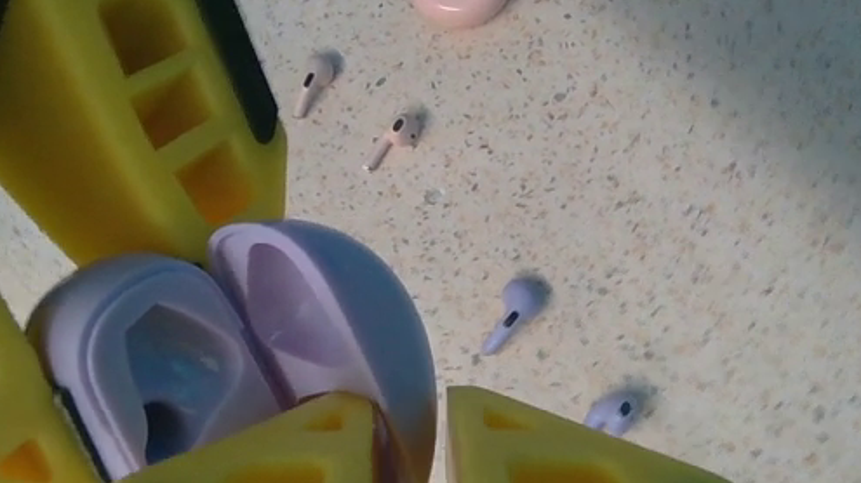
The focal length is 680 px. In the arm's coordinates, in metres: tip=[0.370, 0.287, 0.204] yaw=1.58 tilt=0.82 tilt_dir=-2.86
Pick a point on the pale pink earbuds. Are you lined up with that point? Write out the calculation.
Pale pink earbuds: at (392, 139)
Spot straight below the gripper: (412, 419)
Offset right in the image ≈ -0.061 m
Offset up in the image ≈ 0.114 m
Image right, in the arm's axes = (cos(yaw), sin(yaw)) = (cos(1.58), sin(1.58)) = (-0.009, 1.000)
Image up, in the arm's axes = (-sin(yaw), cos(yaw)) = (-1.000, -0.009)
Move = offset right · image right + offset up · image up = -0.061 · (-0.009, 1.000) + 0.114 · (-1.000, -0.009) = (-0.113, -0.062) m
Goal = tip + move = (0.370, 0.287) + (-0.113, -0.062) = (0.257, 0.225) m
Distance to move = √((-0.113)² + (-0.062)²) = 0.129 m
Lined up (within 0.02 m)? 0.129 ≥ 0.02, so no
